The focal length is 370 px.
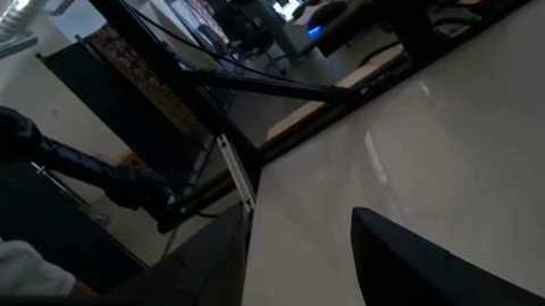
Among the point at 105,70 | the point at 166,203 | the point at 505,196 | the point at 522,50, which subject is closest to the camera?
the point at 505,196

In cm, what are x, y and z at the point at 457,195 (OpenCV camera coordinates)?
(18.0, 4.2, 36.1)

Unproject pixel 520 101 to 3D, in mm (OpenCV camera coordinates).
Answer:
(267, -56, 400)

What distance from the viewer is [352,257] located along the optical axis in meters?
0.384

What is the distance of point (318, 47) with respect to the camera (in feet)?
3.231

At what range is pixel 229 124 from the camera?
2.220 feet

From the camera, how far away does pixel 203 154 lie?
3653mm

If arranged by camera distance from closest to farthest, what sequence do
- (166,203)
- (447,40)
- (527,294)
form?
(527,294) < (447,40) < (166,203)

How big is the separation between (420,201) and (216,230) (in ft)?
1.132

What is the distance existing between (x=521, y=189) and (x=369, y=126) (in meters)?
0.268

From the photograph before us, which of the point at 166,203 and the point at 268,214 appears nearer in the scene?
the point at 268,214

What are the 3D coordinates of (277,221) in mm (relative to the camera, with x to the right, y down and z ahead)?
(7, 99, 532)

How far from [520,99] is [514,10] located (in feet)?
0.733

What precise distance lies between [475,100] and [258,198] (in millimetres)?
351

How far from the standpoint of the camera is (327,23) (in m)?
1.005

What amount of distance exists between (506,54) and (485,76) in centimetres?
4.2

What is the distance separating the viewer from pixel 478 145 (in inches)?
15.42

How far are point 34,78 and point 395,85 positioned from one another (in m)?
4.173

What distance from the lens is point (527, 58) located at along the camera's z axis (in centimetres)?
44.8

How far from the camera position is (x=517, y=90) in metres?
0.418

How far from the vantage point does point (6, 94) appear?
3.768 meters

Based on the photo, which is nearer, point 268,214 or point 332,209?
point 332,209
